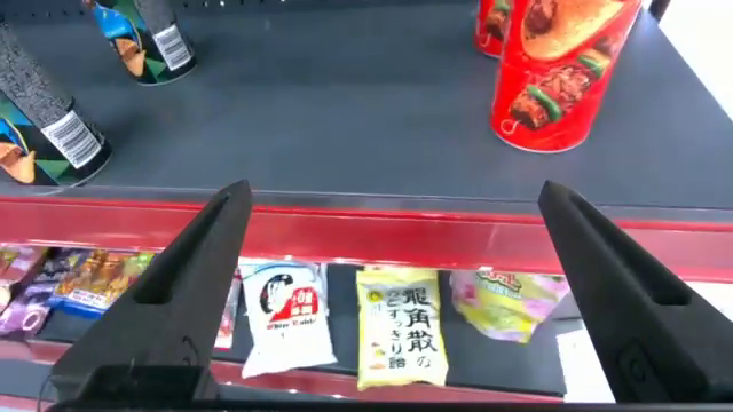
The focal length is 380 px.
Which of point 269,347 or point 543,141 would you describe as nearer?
point 543,141

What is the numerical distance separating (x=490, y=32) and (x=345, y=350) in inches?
20.27

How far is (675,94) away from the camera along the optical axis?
298 mm

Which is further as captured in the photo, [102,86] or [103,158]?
[102,86]

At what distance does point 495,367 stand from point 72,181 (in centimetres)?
64.2

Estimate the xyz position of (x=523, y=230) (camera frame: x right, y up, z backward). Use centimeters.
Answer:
(10.5, -1.7, -24.4)

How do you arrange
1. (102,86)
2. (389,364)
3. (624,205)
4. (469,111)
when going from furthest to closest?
(389,364) → (102,86) → (469,111) → (624,205)

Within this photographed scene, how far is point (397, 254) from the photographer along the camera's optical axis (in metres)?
0.264

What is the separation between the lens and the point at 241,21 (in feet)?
1.479

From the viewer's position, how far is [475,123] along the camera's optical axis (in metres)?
0.296

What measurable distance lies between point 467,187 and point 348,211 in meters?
0.083

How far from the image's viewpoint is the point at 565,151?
0.888 feet

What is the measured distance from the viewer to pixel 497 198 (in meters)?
0.248

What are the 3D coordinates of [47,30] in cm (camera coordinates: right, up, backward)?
(-41.9, 23.1, -49.3)

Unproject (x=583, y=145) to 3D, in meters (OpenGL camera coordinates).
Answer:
(0.162, 0.043, -0.273)

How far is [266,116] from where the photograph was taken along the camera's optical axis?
0.321 metres

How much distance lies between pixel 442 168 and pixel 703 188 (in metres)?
0.168

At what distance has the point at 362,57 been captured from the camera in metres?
0.373

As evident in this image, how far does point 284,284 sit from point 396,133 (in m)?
0.431

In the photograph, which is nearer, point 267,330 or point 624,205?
point 624,205

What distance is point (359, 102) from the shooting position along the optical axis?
0.325m

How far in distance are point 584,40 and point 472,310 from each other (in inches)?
20.81

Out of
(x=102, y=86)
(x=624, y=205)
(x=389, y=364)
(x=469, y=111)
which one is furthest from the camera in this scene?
(x=389, y=364)
